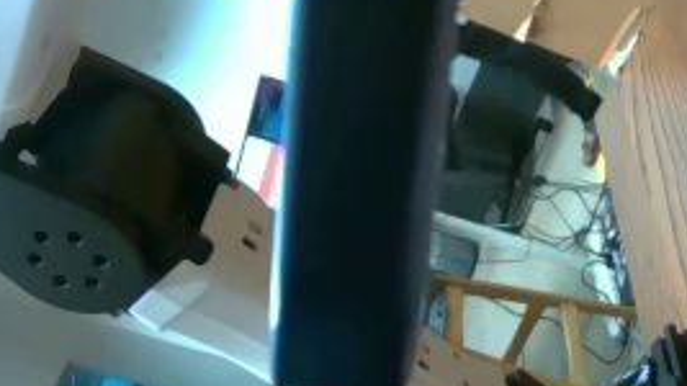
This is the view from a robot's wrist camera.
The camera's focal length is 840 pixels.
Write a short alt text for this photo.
A tilted indoor view split by a blurry dark vertical bar, with mechanical parts on the left and loose cables on the right.
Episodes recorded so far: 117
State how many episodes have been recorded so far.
117 episodes
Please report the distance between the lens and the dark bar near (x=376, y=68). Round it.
0.06m.
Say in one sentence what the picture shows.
The picture shows a cluttered indoor space seen at an odd angle, partly blocked by a dark bar close to the camera.
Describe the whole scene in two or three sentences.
A wide, blurry dark vertical bar runs down the middle of the view, close to the camera. To its left are a dark mechanical part with a ring of small holes and some white parts, while to its right are a wooden frame, a wood-grained surface and a tangle of cables on a pale floor. Part of a person in dark clothing is visible near the upper right.
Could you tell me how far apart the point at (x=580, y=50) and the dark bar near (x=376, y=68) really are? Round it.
0.82m.
